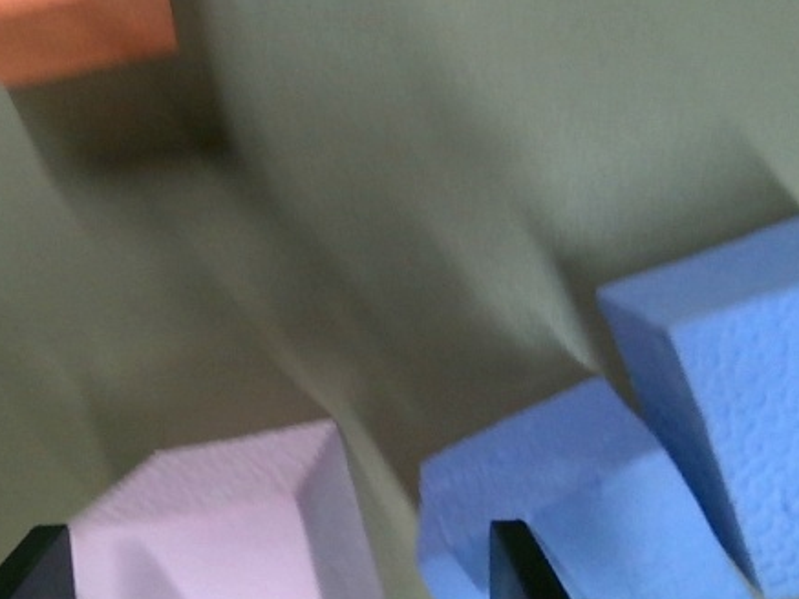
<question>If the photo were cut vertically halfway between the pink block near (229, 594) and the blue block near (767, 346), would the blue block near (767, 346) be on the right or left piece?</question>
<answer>right</answer>
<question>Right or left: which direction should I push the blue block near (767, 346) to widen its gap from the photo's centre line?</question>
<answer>right</answer>
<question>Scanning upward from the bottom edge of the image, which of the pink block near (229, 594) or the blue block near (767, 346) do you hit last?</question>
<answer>the blue block</answer>
